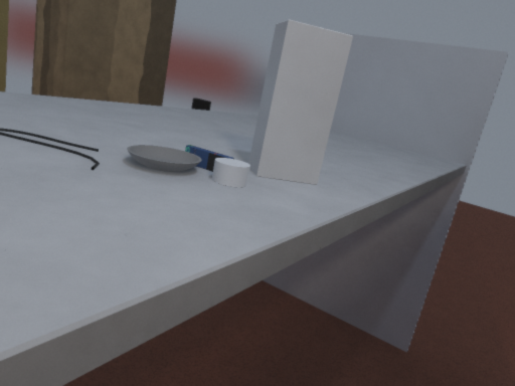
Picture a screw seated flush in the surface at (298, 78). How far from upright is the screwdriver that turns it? 90 deg.
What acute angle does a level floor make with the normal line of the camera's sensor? 15 deg.
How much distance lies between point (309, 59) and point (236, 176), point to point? 0.168 meters.
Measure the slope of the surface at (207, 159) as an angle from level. 90 deg.
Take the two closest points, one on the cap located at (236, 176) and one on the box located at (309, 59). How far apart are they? 0.043 meters.
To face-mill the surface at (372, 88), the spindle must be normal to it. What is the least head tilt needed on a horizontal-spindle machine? 0 deg.
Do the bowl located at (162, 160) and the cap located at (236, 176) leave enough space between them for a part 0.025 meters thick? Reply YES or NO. NO.
